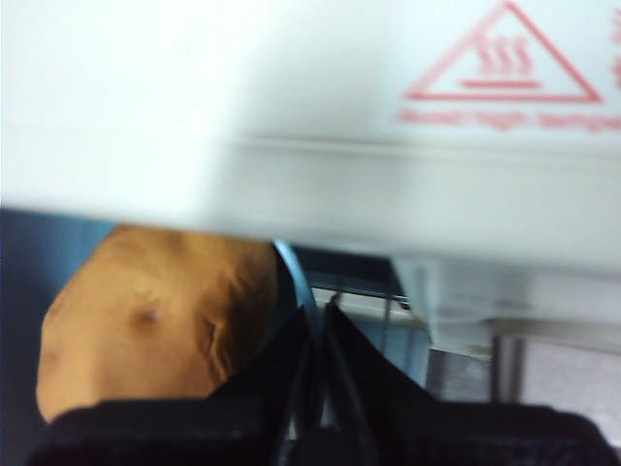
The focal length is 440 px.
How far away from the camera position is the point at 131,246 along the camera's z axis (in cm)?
11.3

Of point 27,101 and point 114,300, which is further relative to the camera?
point 114,300

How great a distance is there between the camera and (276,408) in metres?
0.070

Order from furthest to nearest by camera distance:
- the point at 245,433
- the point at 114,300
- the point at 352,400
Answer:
the point at 114,300, the point at 352,400, the point at 245,433

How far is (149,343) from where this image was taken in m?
0.105

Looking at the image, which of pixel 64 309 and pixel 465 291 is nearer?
pixel 465 291

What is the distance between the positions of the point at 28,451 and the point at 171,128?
0.138 metres

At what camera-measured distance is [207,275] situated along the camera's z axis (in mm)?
111

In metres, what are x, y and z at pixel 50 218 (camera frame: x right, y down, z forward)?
(-0.088, -0.004, 0.144)

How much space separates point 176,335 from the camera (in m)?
0.106

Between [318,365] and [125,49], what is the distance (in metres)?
0.086

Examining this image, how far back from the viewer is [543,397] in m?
0.085

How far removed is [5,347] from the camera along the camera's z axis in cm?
13.9

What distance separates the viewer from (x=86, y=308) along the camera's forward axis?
10.8 centimetres

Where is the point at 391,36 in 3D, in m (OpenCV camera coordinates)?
(0.009, -0.025, 0.057)

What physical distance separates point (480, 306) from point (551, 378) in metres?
0.022

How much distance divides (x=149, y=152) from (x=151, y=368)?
6.3cm
